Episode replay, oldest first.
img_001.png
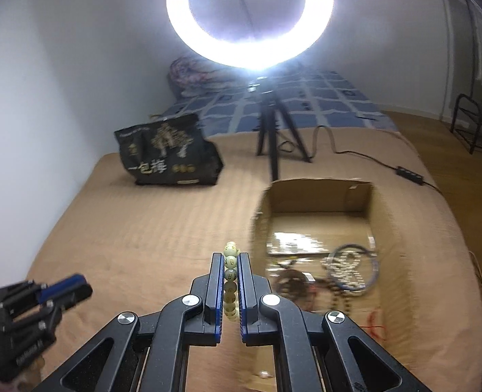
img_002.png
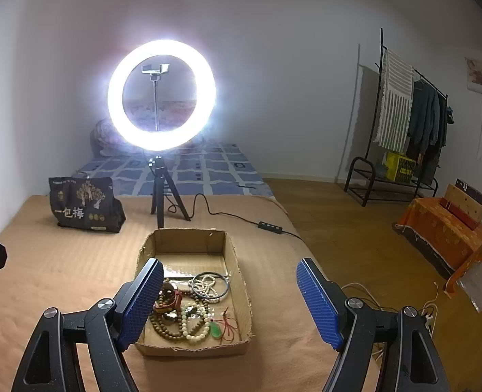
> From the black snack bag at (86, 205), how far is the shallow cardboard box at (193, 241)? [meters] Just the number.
0.314
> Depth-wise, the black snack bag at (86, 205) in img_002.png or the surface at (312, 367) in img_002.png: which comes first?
surface at (312, 367) in img_002.png
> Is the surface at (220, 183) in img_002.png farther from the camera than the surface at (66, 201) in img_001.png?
Yes.
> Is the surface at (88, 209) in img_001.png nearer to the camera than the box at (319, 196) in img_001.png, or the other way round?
box at (319, 196) in img_001.png
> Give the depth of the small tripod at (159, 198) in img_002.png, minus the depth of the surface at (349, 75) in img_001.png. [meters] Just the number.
-0.727
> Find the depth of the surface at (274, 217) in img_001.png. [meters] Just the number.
0.323
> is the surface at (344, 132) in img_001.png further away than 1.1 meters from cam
No.
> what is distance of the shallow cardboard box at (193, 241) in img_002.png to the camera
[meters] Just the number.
0.442
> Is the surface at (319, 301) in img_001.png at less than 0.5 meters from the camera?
Yes.
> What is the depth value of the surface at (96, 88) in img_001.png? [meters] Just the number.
0.564
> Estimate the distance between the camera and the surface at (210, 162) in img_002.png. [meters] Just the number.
1.158
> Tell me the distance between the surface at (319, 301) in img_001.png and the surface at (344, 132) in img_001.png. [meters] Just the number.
0.449
